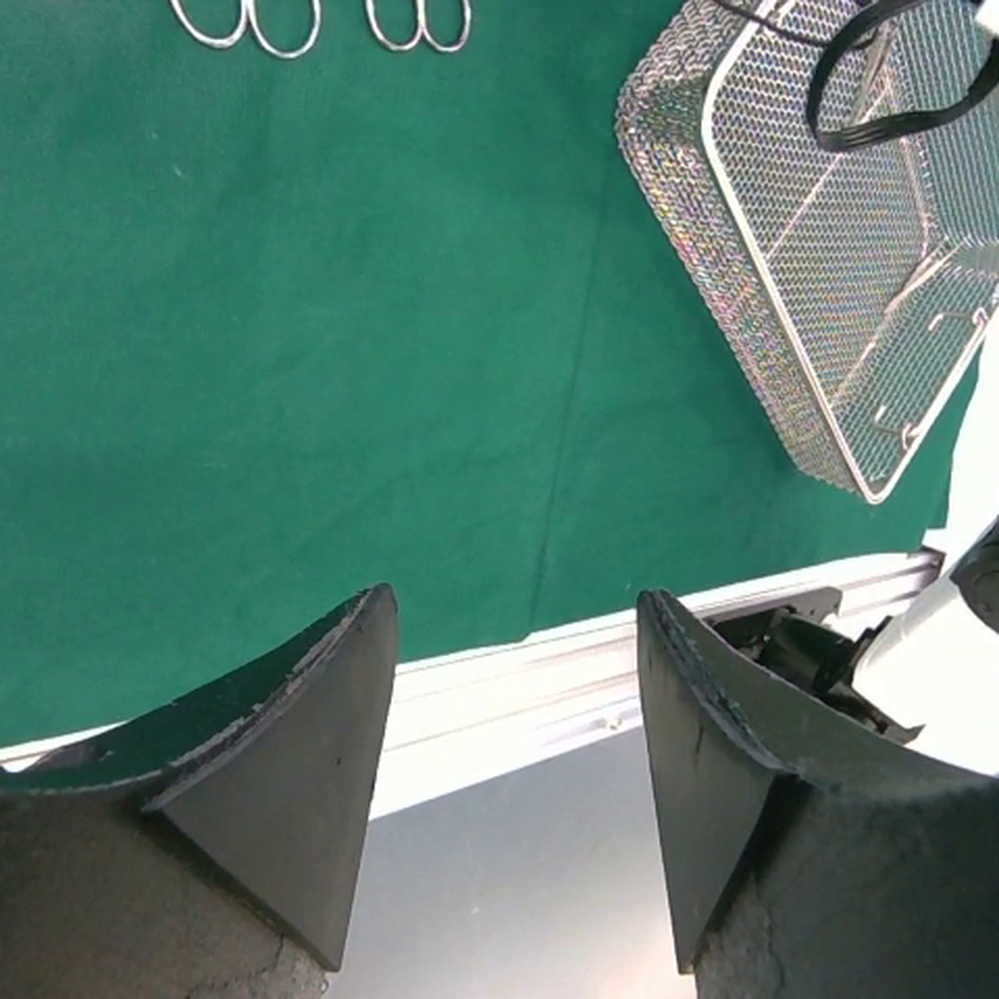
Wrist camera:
The approach depth from the fingertips to the scissors @ (x=290, y=53) is about 24.1 cm.
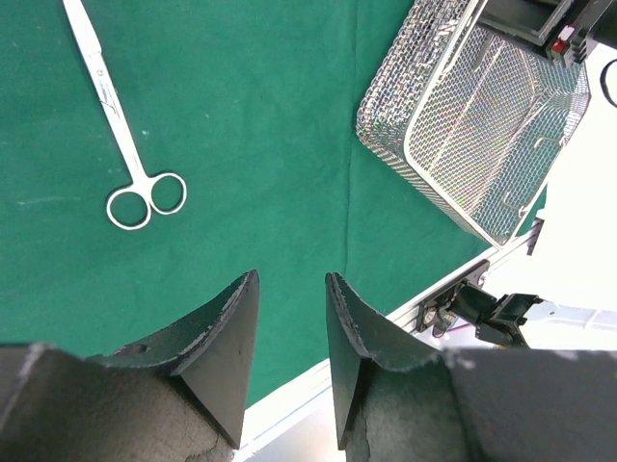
The approach depth from the fingertips to the scissors @ (x=142, y=185) is about 10.2 cm.
